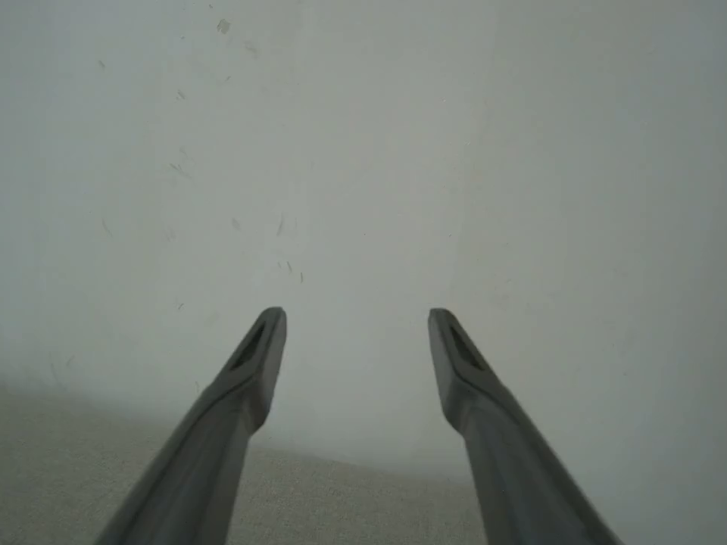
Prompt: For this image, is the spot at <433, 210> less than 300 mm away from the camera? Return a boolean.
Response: False

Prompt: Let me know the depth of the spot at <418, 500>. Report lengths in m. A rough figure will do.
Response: 0.41 m.

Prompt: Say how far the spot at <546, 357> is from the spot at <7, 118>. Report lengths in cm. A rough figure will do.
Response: Straight line: 81 cm.

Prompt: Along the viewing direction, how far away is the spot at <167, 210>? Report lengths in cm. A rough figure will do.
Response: 50 cm, roughly.

